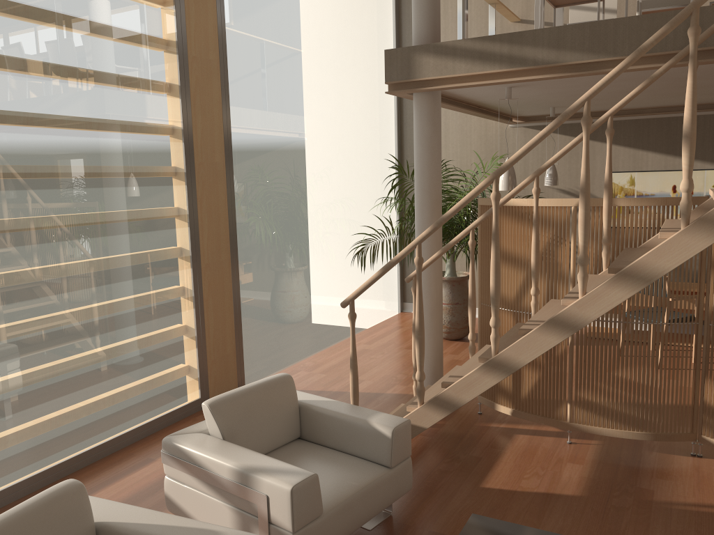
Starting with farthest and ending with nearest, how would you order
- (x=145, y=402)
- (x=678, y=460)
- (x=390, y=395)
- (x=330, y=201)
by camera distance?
(x=330, y=201) > (x=390, y=395) > (x=145, y=402) > (x=678, y=460)

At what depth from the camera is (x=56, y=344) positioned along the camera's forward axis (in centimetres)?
379

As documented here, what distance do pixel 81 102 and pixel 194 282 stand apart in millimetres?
1563

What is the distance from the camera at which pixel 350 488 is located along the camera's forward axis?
2.86m

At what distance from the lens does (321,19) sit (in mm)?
6311

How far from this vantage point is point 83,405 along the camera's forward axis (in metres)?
3.98

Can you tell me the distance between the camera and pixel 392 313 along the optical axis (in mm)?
8175

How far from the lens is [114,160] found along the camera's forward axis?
4110mm

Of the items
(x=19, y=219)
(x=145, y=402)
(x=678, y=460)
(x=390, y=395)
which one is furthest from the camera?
(x=390, y=395)

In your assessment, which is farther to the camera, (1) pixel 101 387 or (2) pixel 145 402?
(2) pixel 145 402

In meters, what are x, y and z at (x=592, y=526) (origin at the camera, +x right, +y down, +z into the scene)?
(1.21, 1.33, 3.18)

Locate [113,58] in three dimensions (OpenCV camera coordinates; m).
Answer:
(-1.60, -1.37, 4.07)

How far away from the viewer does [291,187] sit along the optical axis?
598cm

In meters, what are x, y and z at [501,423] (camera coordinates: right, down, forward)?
(1.06, 1.14, 4.53)

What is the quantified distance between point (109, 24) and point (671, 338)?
162 inches

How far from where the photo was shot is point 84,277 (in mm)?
3950

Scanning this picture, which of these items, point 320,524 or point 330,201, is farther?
point 330,201

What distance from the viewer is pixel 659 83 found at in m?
4.86

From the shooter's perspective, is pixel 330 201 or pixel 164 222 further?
pixel 330 201

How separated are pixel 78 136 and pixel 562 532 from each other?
3.60 metres

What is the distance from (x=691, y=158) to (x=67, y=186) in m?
3.42

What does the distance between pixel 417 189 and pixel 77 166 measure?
2292 mm

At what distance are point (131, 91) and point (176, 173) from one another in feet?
2.20
